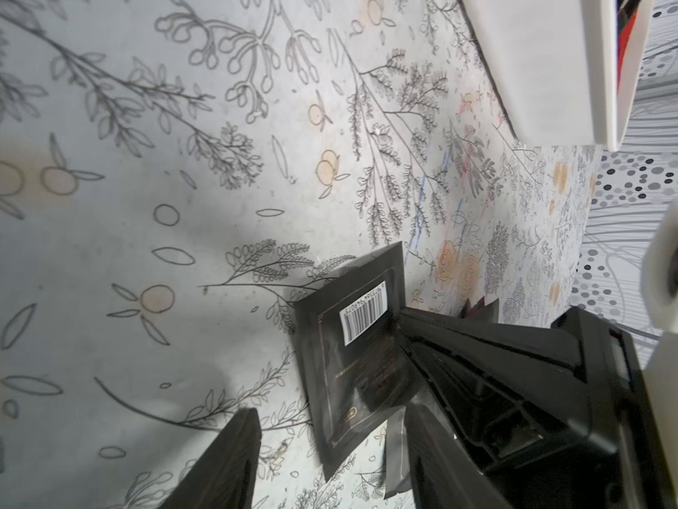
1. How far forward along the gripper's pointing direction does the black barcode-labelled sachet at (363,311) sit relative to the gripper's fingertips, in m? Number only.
0.050
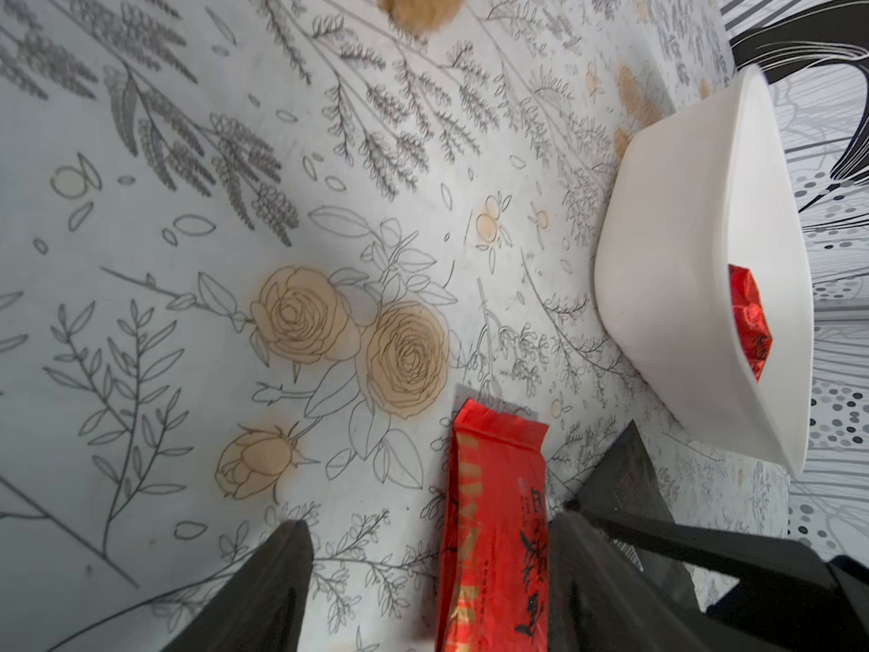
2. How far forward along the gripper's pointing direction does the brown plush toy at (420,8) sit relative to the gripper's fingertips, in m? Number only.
0.089
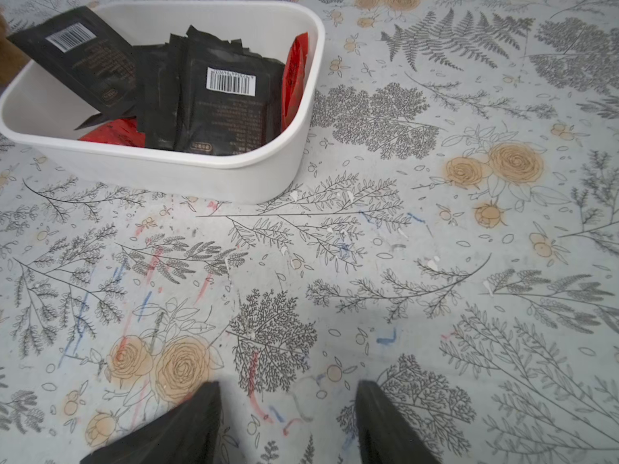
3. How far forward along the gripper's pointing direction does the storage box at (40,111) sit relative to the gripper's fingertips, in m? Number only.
0.192
